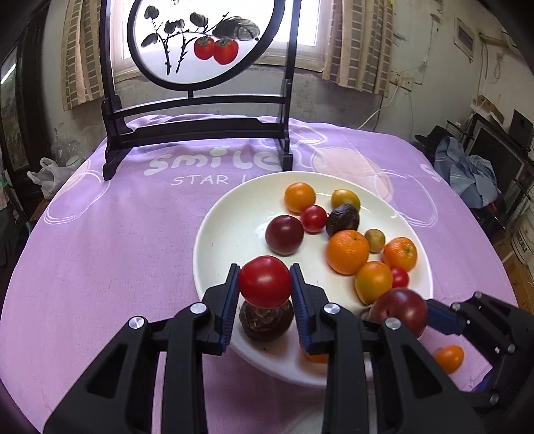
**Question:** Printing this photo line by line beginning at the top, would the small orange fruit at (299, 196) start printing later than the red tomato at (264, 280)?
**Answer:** no

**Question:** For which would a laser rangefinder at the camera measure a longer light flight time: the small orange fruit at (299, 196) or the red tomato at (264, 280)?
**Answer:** the small orange fruit

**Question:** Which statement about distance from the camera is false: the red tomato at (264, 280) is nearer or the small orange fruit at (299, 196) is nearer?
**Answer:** the small orange fruit is nearer

